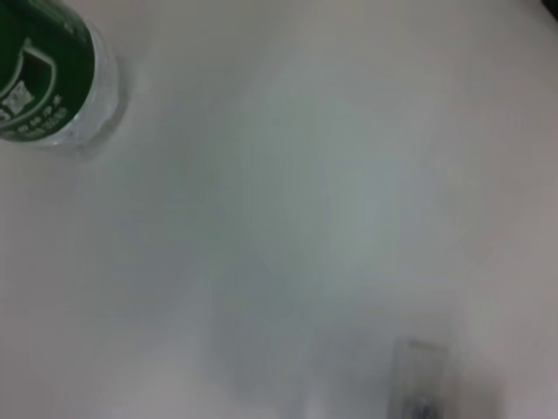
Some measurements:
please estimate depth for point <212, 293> Approx. 22.3 centimetres
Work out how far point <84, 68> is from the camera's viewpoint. Approx. 20.4 centimetres
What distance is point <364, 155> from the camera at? Approx. 21.5 centimetres
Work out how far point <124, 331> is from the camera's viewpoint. Approx. 23.0 centimetres
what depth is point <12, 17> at Approx. 16.5 centimetres
